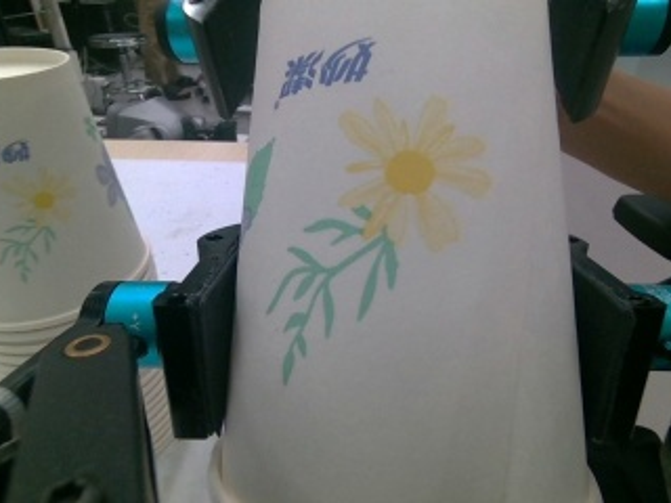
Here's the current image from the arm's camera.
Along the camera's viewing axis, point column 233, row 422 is 77 mm out.
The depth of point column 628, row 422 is 73 mm.
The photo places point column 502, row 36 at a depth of 70 mm.
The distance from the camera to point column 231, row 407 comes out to 79 mm.
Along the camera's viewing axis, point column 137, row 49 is 3023 mm out.
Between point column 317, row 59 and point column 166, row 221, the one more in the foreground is point column 317, row 59.
